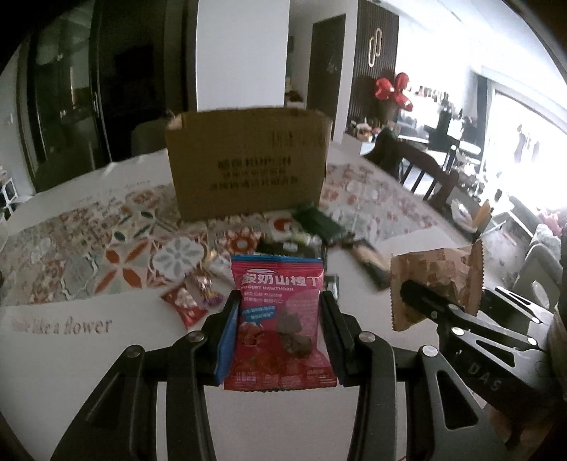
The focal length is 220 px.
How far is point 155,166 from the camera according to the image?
514mm

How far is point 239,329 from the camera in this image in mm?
98

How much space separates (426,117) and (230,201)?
3.658 m

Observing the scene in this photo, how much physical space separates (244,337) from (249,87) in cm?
151.3

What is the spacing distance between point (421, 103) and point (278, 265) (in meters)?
3.560

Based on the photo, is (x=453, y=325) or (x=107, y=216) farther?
(x=107, y=216)

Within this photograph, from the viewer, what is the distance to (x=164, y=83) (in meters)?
1.083

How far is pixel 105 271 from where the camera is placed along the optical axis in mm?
235

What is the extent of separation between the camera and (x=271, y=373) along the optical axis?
0.286ft

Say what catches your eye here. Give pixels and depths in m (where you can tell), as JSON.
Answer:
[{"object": "red candy wrapper", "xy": [183, 301], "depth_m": 0.197}, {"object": "pink-red yogurt hawthorn packet", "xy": [280, 319], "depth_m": 0.102}, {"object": "white table", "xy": [106, 355]}, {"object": "open cardboard box", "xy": [248, 167], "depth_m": 0.286}]

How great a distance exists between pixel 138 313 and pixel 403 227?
0.416 metres

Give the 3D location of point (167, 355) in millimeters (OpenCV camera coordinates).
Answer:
(-43, 44, 66)

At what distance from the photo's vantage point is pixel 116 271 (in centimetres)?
23.8

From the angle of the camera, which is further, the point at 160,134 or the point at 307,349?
the point at 160,134

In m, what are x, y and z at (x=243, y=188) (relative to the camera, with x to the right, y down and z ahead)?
(-0.054, -0.077, 0.308)

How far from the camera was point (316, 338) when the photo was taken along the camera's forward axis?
0.098m

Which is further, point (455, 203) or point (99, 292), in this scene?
point (455, 203)

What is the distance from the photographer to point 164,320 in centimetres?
19.8
